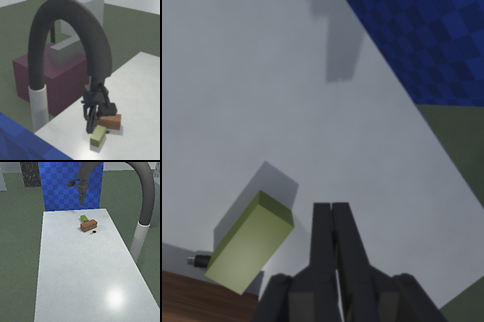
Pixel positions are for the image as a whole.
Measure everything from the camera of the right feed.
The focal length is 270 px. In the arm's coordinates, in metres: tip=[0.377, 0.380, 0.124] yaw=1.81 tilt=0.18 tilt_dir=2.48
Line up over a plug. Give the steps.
Plug: pixel (199, 260)
Spot straight below the gripper: (307, 171)
Offset right in the picture: about -0.106 m
Offset up in the picture: about -0.082 m
Picture right, in the arm's axes = (cos(yaw), sin(yaw)) = (cos(1.81), sin(1.81)) = (-0.237, 0.972)
Picture up, in the arm's axes = (-sin(yaw), cos(yaw)) = (-0.972, -0.237)
Move = offset right * picture right + offset up * picture up = -0.106 * (-0.237, 0.972) + (-0.082) * (-0.972, -0.237) = (0.105, -0.084) m
Goal = tip + move = (0.377, 0.380) + (0.105, -0.084) = (0.482, 0.296) m
Length of the move = sqrt(0.105^2 + (-0.084)^2) = 0.134 m
Lined up already (within 0.02 m)? 0.134 >= 0.02, so no
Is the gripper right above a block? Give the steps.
Block: pixel (250, 243)
Spot straight below the gripper: (307, 171)
Offset right in the picture: about -0.054 m
Offset up in the picture: about -0.051 m
Picture right, in the arm's axes = (cos(yaw), sin(yaw)) = (cos(1.81), sin(1.81)) = (-0.237, 0.972)
Picture up, in the arm's axes = (-sin(yaw), cos(yaw)) = (-0.972, -0.237)
Move = offset right * picture right + offset up * picture up = -0.054 * (-0.237, 0.972) + (-0.051) * (-0.972, -0.237) = (0.062, -0.040) m
Goal = tip + move = (0.377, 0.380) + (0.062, -0.040) = (0.439, 0.340) m
Length of the move = sqrt(0.062^2 + (-0.040)^2) = 0.074 m
Lined up (within 0.02 m)? 0.074 >= 0.02, so no
